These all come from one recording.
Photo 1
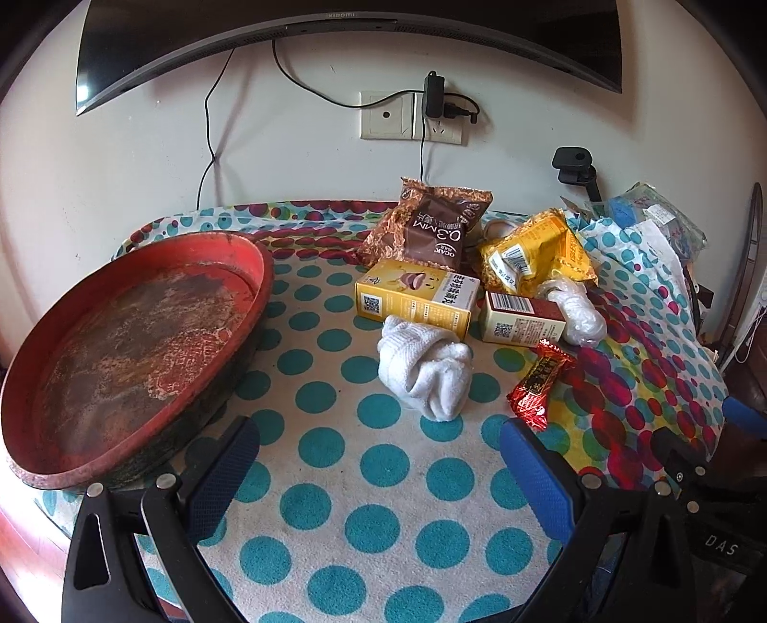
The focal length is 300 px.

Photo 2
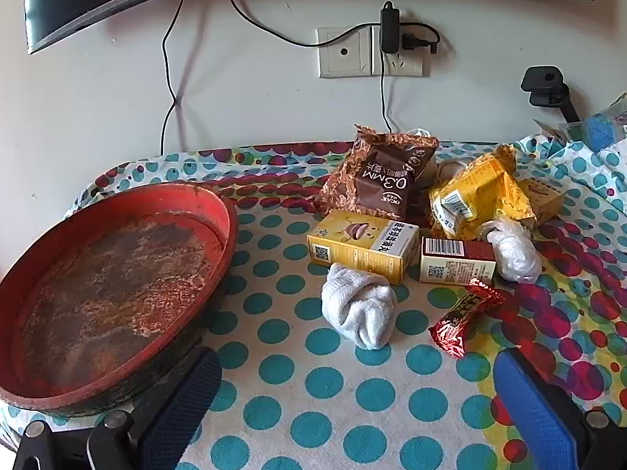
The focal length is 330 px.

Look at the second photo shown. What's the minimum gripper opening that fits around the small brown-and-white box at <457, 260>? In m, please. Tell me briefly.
Around 0.037 m across.

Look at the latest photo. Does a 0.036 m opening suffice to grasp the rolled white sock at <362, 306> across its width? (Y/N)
N

